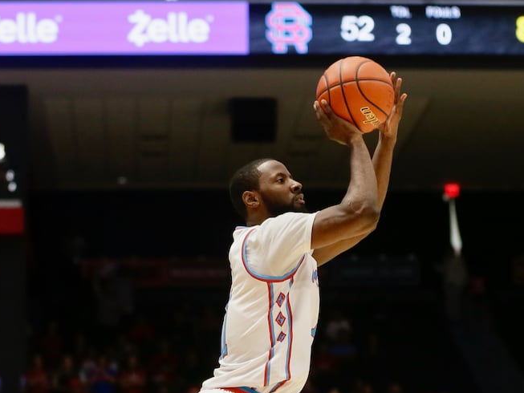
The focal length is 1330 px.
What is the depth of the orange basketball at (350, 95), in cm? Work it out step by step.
Endpoints: (326, 69), (391, 113)
Real size ≈ 28.4 cm
Size in the image = √((391 − 326)² + (113 − 69)²) = 78 px
Depth = focal length × real size / size in the image = 1330 × 28.4 / 78 = 484.3 cm
